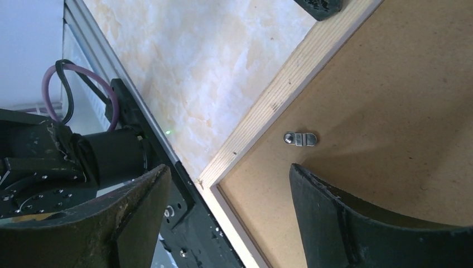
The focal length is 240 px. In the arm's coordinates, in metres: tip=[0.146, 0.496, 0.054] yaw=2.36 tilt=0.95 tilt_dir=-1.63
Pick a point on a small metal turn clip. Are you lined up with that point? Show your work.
Small metal turn clip: pixel (300, 139)
Spot straight below the gripper: (258, 158)
Offset right in the picture ~ 0.033 m
Offset up in the picture ~ 0.020 m
Picture right, in the arm's axes = (cos(yaw), sin(yaw)) = (cos(2.36), sin(2.36)) = (-0.710, 0.704)
Picture up, in the arm's axes = (-sin(yaw), cos(yaw)) = (-0.704, -0.710)
Move = offset right * picture right + offset up * picture up = 0.033 * (-0.710, 0.704) + 0.020 * (-0.704, -0.710) = (-0.038, 0.009) m
New position = tip + move = (0.146, 0.496) + (-0.038, 0.009) = (0.108, 0.505) m
Distance to move = sqrt((-0.038)**2 + 0.009**2) = 0.039 m
Lined up (within 0.02 m)? 0.039 >= 0.02, so no
